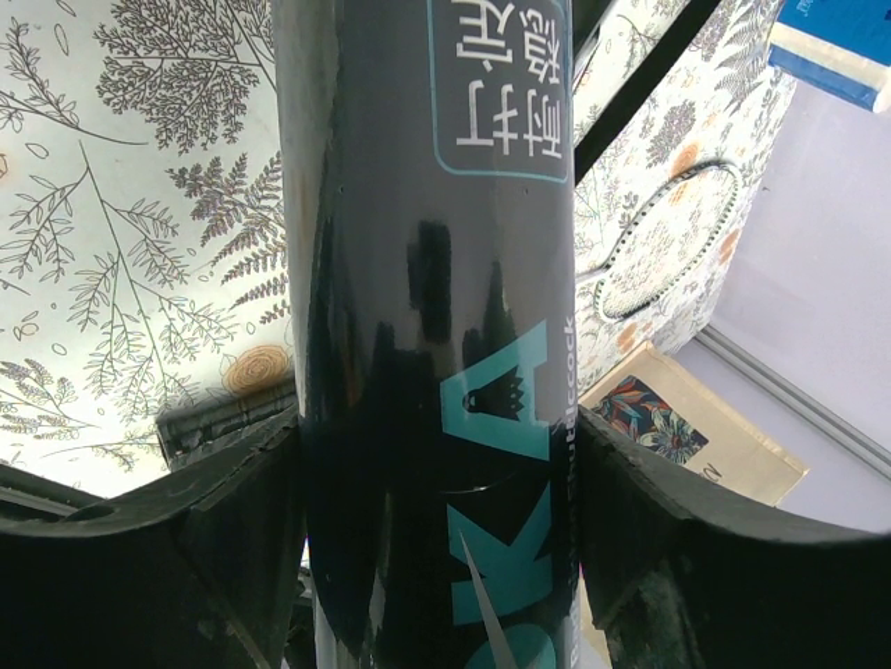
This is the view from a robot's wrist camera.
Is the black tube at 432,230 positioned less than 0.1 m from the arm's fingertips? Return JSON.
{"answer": true}
